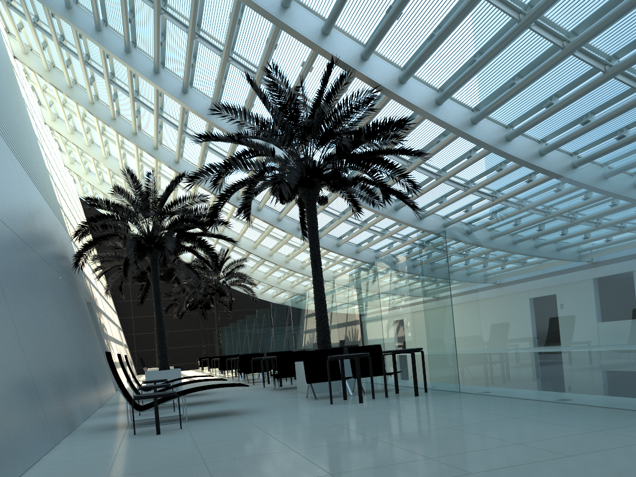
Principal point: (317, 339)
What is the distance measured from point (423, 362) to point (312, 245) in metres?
3.95

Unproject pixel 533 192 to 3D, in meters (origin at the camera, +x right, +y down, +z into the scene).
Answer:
(2.68, -1.82, 6.75)

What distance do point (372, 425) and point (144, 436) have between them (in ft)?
9.73

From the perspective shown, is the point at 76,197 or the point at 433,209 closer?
the point at 433,209

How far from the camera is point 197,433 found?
22.1 ft

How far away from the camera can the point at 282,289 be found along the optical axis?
1423 inches

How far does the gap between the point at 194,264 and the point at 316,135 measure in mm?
13072

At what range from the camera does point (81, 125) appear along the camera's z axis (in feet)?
80.7

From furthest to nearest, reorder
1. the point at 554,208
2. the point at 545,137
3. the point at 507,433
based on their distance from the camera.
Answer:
the point at 545,137 > the point at 554,208 > the point at 507,433

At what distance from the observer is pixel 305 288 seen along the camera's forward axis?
36.4 m

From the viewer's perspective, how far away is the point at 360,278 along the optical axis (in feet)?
37.4

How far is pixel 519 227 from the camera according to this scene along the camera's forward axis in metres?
7.04

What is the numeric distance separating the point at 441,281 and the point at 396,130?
3620 mm

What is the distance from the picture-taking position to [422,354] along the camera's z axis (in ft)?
30.3

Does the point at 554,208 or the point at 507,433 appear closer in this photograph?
the point at 507,433

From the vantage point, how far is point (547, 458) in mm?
3928

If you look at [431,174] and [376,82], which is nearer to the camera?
[376,82]

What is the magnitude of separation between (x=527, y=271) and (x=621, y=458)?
371 cm

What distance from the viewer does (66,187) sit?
27.3m

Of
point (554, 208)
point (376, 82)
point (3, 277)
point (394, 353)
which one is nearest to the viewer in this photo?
point (554, 208)

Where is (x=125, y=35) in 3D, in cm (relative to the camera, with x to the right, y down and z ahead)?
(-540, -852, 1521)

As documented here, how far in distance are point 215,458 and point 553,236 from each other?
4.66 m

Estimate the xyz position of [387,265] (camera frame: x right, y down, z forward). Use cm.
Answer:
(142, -150, 1098)
